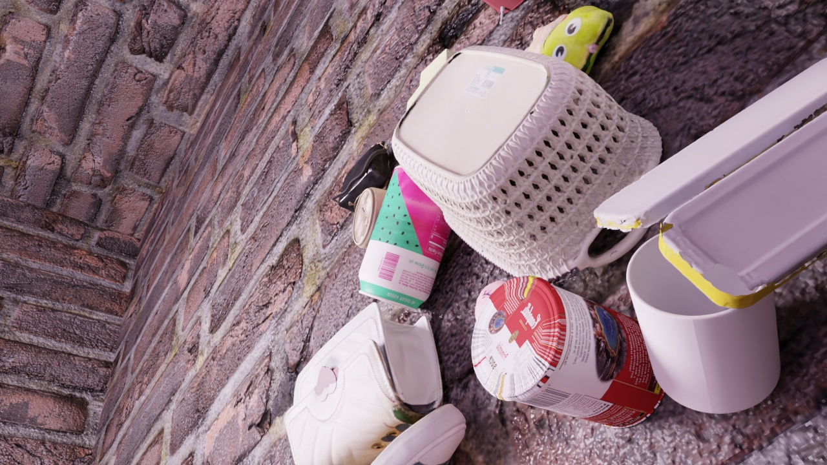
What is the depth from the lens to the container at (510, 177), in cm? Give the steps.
Edge pixels: (392, 151), (661, 151)
Physical span across the view ≈ 25.1 cm
Apparent span = 661 − 392 = 269 px
Focal length ≈ 590 px
Distance = focal length × physical span / apparent span = 590 × 25.1 / 269 = 55.1 cm
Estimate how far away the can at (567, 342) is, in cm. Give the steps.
Edge pixels: (470, 345), (663, 391)
Physical span across the view ≈ 14.5 cm
Apparent span = √((663 − 470)² + (391 − 345)²) = 198 px
Distance = focal length × physical span / apparent span = 590 × 14.5 / 198 = 43.2 cm
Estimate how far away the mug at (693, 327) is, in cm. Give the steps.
Edge pixels: (645, 242), (761, 401)
Physical span across the view ≈ 12.2 cm
Apparent span = √((761 − 645)² + (401 − 242)²) = 197 px
Distance = focal length × physical span / apparent span = 590 × 12.2 / 197 = 36.5 cm
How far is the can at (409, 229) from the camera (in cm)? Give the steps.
Edge pixels: (403, 169), (362, 294)
Physical span across the view ≈ 15.7 cm
Apparent span = √((403 − 362)² + (294 − 169)²) = 132 px
Distance = focal length × physical span / apparent span = 590 × 15.7 / 132 = 70.2 cm
